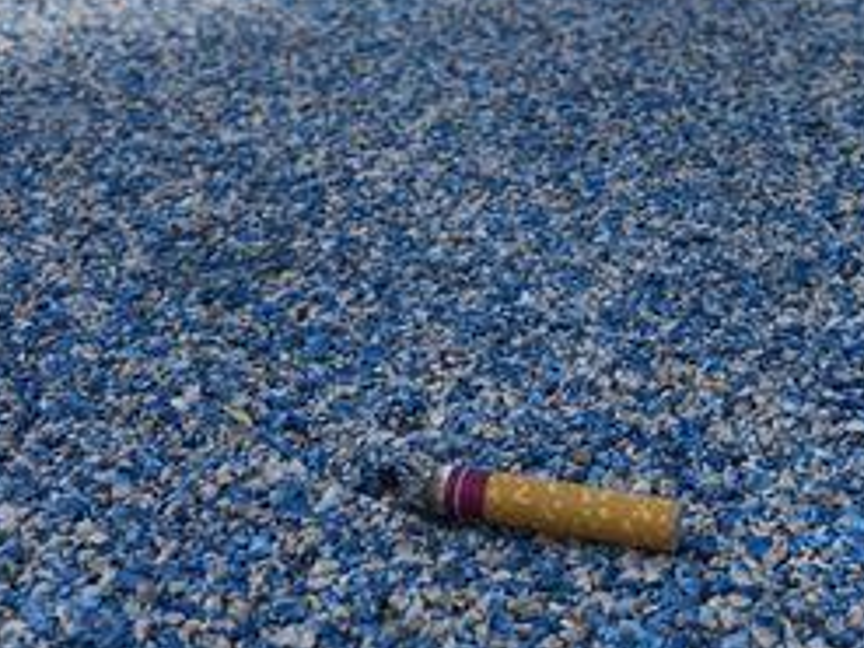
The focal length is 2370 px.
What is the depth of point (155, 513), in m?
0.287
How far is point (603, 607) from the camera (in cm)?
27.1
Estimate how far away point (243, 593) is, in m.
0.273
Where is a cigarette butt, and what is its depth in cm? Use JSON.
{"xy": [554, 509], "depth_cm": 28.0}
